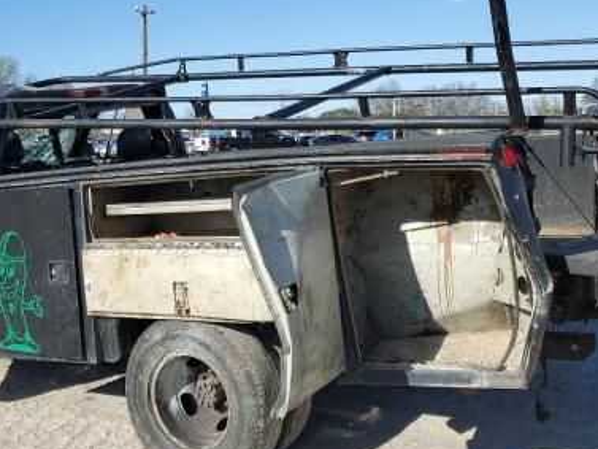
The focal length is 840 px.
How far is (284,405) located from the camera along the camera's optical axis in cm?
377

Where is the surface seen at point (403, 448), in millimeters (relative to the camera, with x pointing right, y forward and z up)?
(574, 4662, -1233)

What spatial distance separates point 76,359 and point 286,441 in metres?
1.27

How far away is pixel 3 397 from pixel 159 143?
2.33m

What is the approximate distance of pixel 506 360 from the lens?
4115 millimetres

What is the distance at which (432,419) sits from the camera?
5.10m

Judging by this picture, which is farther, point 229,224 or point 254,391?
point 229,224

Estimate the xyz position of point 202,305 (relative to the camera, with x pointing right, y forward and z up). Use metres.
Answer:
(-0.48, 4.09, -0.40)

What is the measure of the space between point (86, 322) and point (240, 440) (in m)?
1.15

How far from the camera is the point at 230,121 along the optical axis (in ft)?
13.0

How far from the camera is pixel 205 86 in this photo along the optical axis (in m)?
6.59

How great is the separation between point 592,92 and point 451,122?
2.24 feet

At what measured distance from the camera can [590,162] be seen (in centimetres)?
589

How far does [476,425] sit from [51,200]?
2772mm

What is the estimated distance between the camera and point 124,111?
6.83 m

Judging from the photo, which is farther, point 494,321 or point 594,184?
point 594,184

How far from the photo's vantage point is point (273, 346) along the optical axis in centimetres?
417

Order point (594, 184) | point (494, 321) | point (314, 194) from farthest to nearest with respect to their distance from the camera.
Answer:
point (594, 184), point (494, 321), point (314, 194)

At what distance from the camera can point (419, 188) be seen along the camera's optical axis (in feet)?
15.4

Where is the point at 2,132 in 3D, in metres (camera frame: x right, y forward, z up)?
(-1.95, 5.39, 0.61)

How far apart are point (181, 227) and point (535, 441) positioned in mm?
2424

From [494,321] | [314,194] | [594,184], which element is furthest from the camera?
[594,184]

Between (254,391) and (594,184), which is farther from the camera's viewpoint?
(594,184)
